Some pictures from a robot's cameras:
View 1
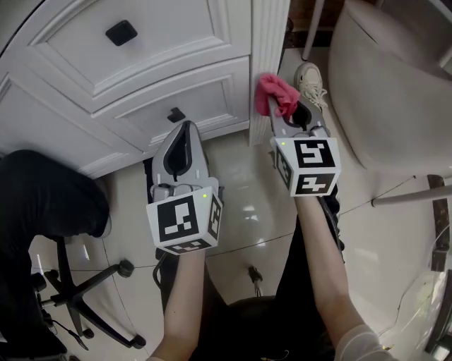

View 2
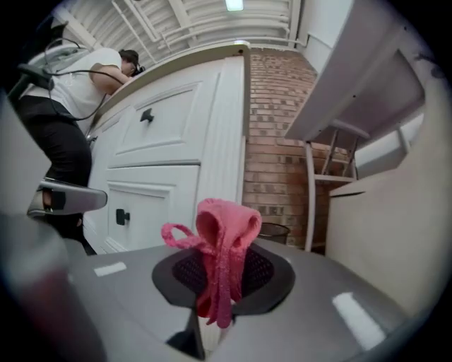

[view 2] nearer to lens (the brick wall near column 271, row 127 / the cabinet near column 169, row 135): The cabinet
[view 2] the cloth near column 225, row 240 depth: 6.6 centimetres
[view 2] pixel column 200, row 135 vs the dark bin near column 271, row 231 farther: The dark bin near column 271, row 231
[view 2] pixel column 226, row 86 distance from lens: 16.3 centimetres
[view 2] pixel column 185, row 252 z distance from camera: 6.1 centimetres
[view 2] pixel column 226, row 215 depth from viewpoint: 7.3 centimetres
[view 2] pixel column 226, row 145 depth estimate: 14.1 centimetres
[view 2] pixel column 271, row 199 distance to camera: 57.2 centimetres
